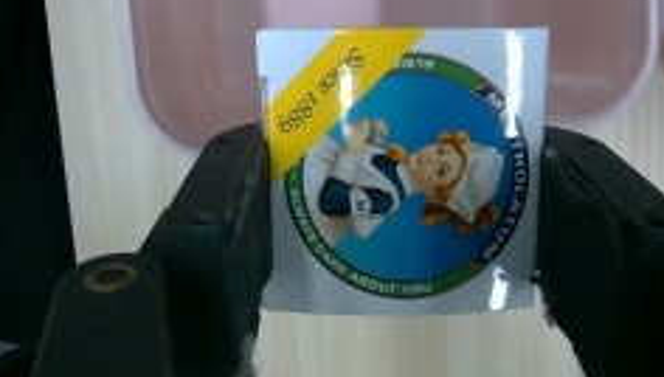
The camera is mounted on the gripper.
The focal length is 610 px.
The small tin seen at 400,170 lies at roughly 91 mm from the camera.
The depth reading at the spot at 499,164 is 91 mm.
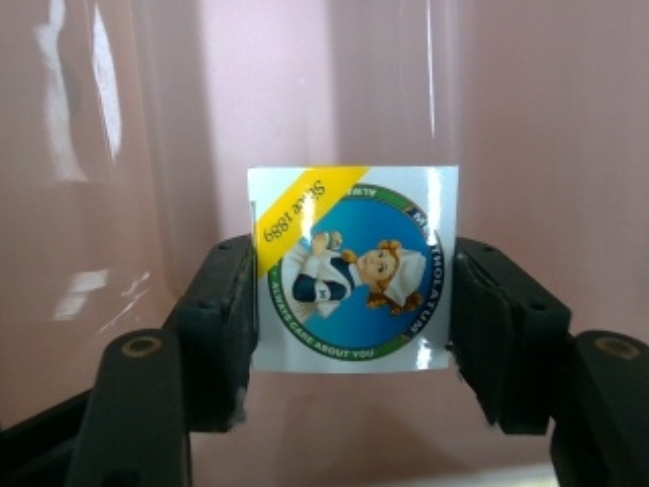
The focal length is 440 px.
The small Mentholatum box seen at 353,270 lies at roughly 92 mm from the camera.
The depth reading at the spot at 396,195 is 90 mm.
